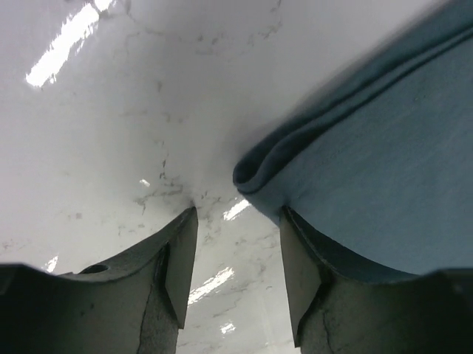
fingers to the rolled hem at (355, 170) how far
The gap from the gripper tips to the rolled hem at (355, 170) is around 6.5 centimeters.
